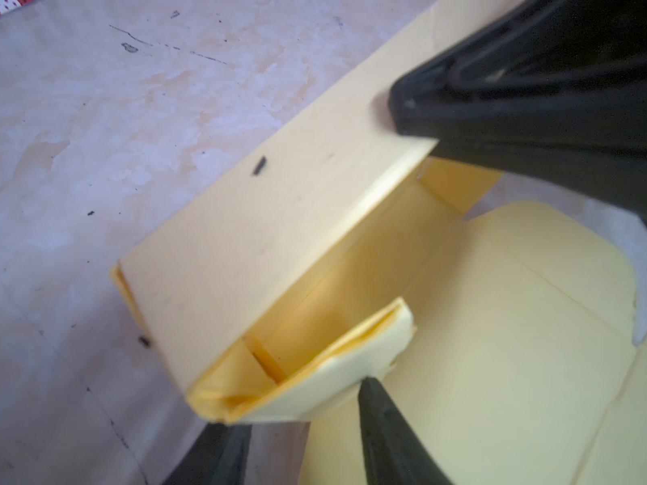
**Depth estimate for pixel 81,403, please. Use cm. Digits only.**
12.7

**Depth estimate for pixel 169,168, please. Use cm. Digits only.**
20.0

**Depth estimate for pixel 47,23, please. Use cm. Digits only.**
27.1

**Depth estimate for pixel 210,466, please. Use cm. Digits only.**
5.9

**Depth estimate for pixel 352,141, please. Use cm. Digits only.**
7.0

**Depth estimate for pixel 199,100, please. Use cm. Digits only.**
23.8

